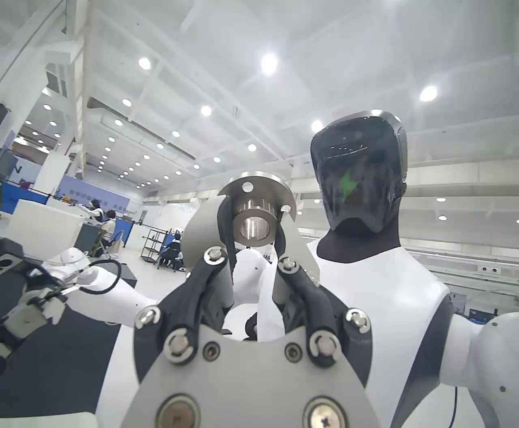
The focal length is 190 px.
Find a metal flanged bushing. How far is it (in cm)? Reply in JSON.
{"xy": [258, 195], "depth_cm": 13.2}
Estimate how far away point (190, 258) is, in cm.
10.1
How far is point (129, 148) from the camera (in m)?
7.270
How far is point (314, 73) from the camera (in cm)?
405.5
